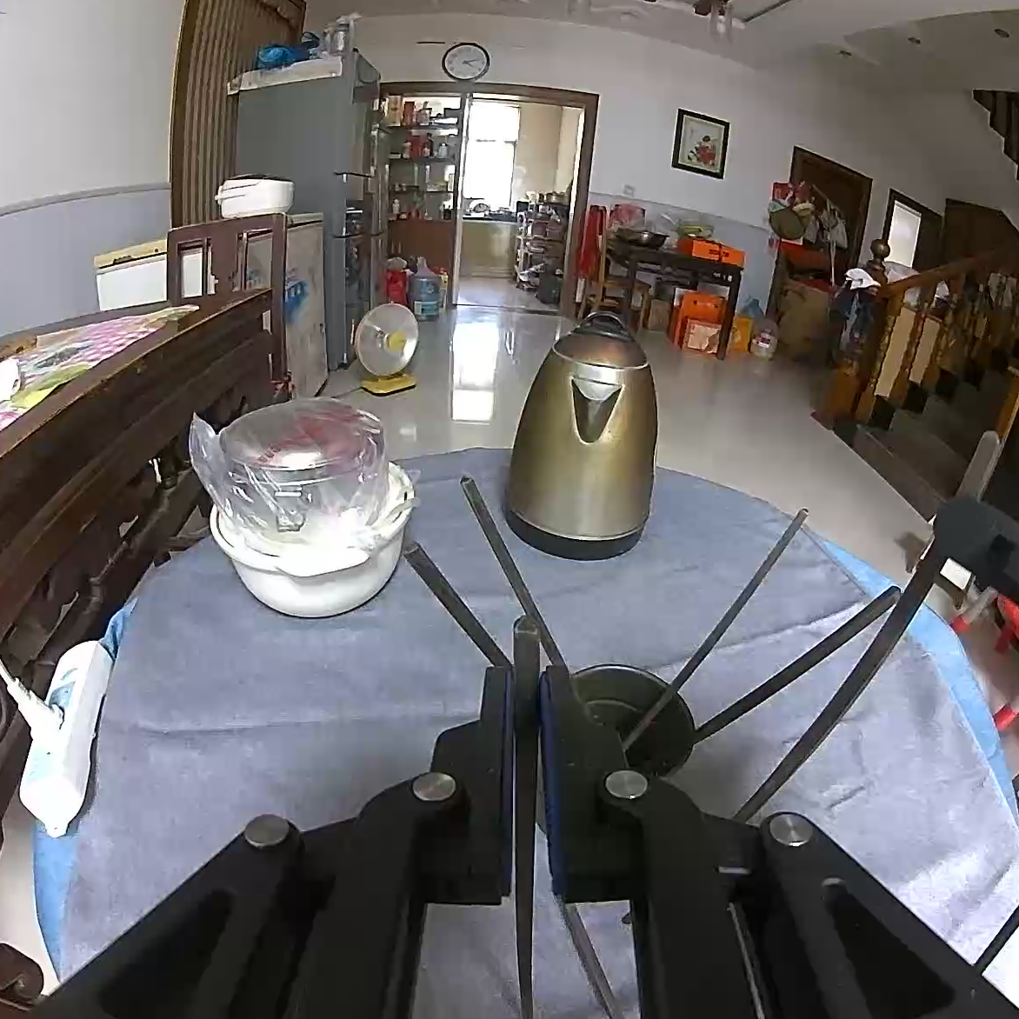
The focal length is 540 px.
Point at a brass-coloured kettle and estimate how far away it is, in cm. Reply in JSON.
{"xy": [584, 453], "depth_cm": 47.9}
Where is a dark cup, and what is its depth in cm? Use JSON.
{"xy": [629, 713], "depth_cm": 29.6}
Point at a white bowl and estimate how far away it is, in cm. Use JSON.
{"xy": [310, 575], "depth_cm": 37.3}
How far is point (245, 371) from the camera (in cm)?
69.9
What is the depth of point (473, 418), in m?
2.301
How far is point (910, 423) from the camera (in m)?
2.427
